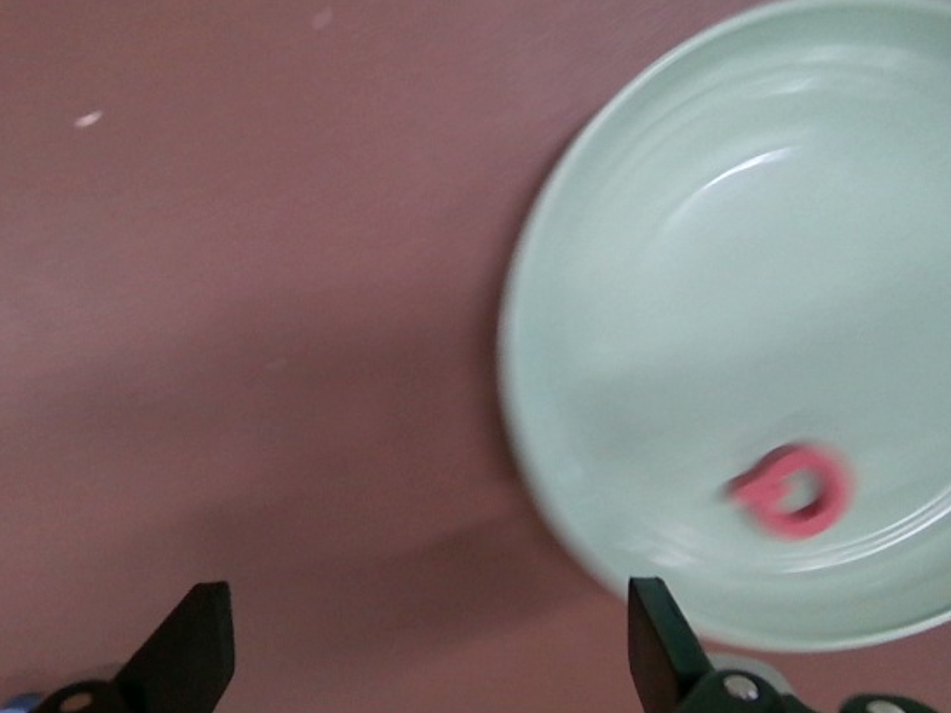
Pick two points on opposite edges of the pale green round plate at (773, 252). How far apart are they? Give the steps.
Real size ≈ 19.3 cm
Opposite edges: (762, 7), (762, 646)
Size in pixels = 646 − 7 = 639 px
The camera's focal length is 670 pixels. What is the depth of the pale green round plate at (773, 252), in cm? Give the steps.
Depth = focal length × real size / size in pixels = 670 × 19.3 / 639 = 20.2 cm
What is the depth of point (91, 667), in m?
0.246
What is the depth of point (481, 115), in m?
0.211
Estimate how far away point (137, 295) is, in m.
0.222
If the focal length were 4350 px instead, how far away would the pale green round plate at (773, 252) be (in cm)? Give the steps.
Depth = focal length × real size / size in pixels = 4350 × 19.3 / 639 = 131.4 cm
